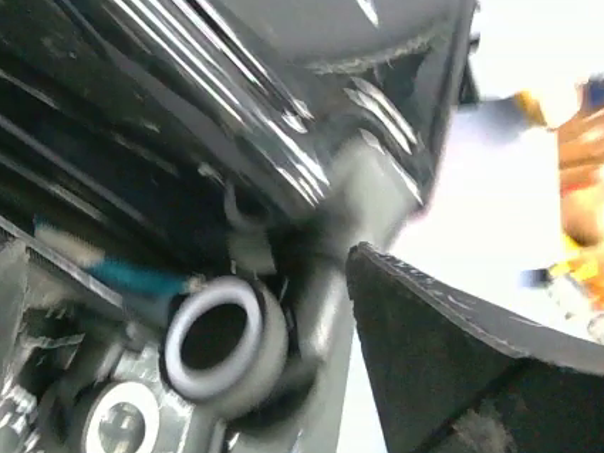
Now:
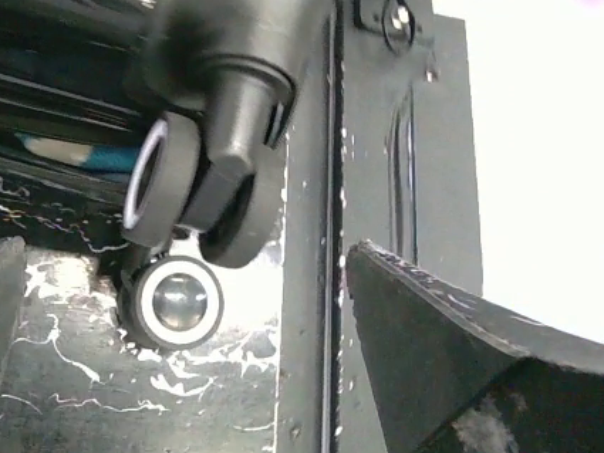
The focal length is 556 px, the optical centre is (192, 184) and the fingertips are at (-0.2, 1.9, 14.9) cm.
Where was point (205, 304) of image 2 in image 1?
[143, 438]
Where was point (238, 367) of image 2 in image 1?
out of view
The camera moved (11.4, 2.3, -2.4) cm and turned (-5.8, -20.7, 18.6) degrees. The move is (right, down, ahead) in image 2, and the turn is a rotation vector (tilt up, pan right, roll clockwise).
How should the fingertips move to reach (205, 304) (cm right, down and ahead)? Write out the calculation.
In image 1: (143, 438)
Lens distortion: small
Without the rotation = (143, 438) rotated by (5.8, 20.7, -18.6) degrees = (420, 355)
Shift in x = 420 - 205 = 215 px
Pixels from centre = 420 - 192 = 228 px
Depth = (focal length * move right - pixels from centre * move ahead) / shift = (556 * 11.4 - 228 * (-2.4)) / 215 = (6338.4 - (-547.2)) / 215 = 6885.6 / 215 = 32.0 cm
Right of the camera = (x - centre x) * depth / focal length = (205 - 192) * 32.0 / 556 = 0.7 cm
Down from the camera = (y - centre y) * depth / focal length = (304 - 184) * 32.0 / 556 = 6.9 cm
From the fingertips = (right, down, depth) - fingertips = (0.7, 6.9, 32.0) - (-0.2, 1.9, 14.9) = (0.9, 5.0, 17.1) cm
Between the fingers? no
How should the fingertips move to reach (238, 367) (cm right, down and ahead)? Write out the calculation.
In image 1: out of view, so can't triangulate
Depth ≈ 36.1 cm
Right of the camera = (x - centre x) * depth / focal length = (238 - 192) * 36.1 / 556 = 3.0 cm
Down from the camera = (y - centre y) * depth / focal length = (367 - 184) * 36.1 / 556 = 11.9 cm
From the fingertips = (right, down, depth) - fingertips = (3.0, 11.9, 36.1) - (-0.2, 1.9, 14.9) = (3.2, 10.0, 21.2) cm
Between the fingers? no
